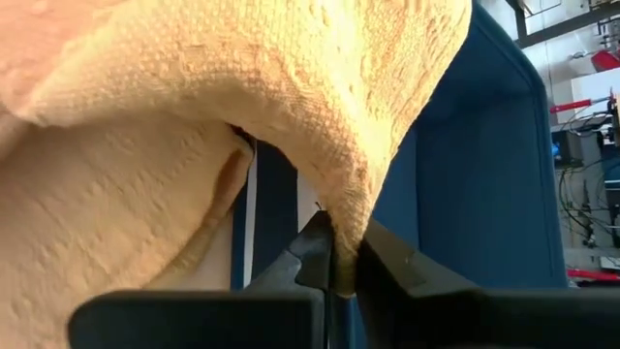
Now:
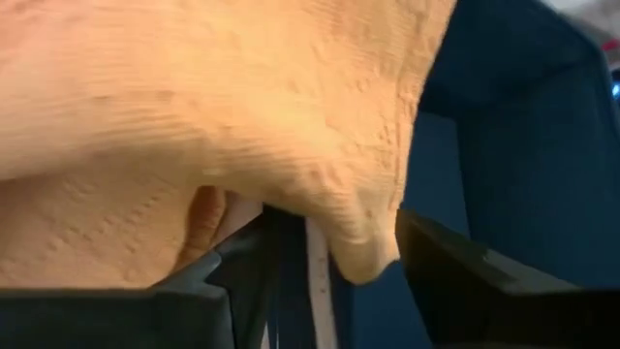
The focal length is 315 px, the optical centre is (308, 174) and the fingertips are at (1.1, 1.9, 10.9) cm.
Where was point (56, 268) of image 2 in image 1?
[91, 212]
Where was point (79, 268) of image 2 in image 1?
[112, 215]
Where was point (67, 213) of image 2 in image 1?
[107, 163]
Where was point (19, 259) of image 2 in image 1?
[60, 198]
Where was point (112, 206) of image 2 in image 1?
[147, 164]
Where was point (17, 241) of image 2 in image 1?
[61, 181]
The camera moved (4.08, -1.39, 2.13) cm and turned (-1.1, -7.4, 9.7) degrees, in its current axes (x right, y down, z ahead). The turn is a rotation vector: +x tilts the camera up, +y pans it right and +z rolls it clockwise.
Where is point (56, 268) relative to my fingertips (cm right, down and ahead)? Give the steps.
Match in image 1: (91, 212)
Lens distortion: small
With the camera's turn undone = (91, 212) rotated by (1.1, 7.4, -9.7) degrees = (155, 233)
Disparity in x = 155 − 56 = 99 px
Pixels from centre = 155 − 308 = -153 px
Depth = (focal length × move right − pixels from centre × move ahead) ÷ disparity = (315 × 4.08 − (-153) × 2.13) ÷ 99 = (1285.2 − (-325.89)) ÷ 99 = 1611.09 ÷ 99 = 16.3 cm
Right of the camera ≈ -13.2 cm
Down from the camera ≈ 5.0 cm
Offset = (right, down, depth) − fingertips = (-13.2, 5.0, 16.3) − (1.1, 1.9, 10.9) = (-14.3, 3.1, 5.4) cm
Would the fingertips close on that exact spot? no
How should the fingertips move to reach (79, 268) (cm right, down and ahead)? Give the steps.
Match in image 1: (112, 215)
Lens distortion: small
With the camera's turn undone = (112, 215) rotated by (1.1, 7.4, -9.7) degrees = (173, 233)
Disparity in x = 173 − 79 = 94 px
Pixels from centre = 173 − 308 = -135 px
Depth = (focal length × move right − pixels from centre × move ahead) ÷ disparity = (315 × 4.08 − (-135) × 2.13) ÷ 94 = (1285.2 − (-287.55)) ÷ 94 = 1572.75 ÷ 94 = 16.7 cm
Right of the camera ≈ -12.3 cm
Down from the camera ≈ 5.1 cm
Offset = (right, down, depth) − fingertips = (-12.3, 5.1, 16.7) − (1.1, 1.9, 10.9) = (-13.4, 3.2, 5.8) cm
Would the fingertips close on that exact spot? no
